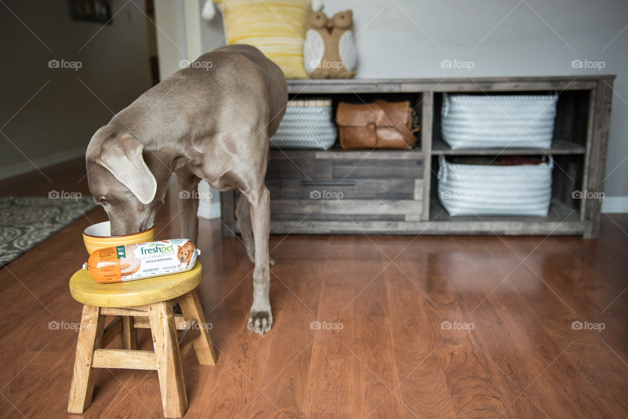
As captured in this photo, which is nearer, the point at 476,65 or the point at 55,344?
the point at 55,344

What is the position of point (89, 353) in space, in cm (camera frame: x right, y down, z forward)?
(-60, 39, 131)

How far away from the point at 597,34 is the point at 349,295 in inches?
92.0

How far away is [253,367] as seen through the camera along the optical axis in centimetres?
157

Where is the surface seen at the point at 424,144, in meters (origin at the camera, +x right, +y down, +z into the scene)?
(0.62, -0.36, 2.72)

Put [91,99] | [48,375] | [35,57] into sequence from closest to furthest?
1. [48,375]
2. [35,57]
3. [91,99]

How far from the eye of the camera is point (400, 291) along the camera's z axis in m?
2.11

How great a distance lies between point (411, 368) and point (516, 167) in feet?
5.30

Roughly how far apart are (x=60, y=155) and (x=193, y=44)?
2.82m

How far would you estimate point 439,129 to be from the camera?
325 cm

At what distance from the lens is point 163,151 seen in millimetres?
1461

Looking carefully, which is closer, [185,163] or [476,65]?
[185,163]

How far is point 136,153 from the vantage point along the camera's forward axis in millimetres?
1275

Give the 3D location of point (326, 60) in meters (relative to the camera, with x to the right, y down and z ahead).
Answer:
(0.07, -0.87, 2.85)

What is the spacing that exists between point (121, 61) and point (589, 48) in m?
5.13

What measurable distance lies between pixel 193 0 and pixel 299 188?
4.26 feet

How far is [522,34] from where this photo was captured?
3.04 meters

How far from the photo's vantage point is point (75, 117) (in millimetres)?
5250

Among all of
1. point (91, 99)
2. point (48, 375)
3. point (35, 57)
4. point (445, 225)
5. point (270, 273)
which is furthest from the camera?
point (91, 99)

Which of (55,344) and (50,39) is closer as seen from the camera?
(55,344)

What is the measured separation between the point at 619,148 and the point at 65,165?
480 cm

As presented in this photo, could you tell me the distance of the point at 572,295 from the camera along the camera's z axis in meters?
2.04

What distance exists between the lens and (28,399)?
4.59 ft
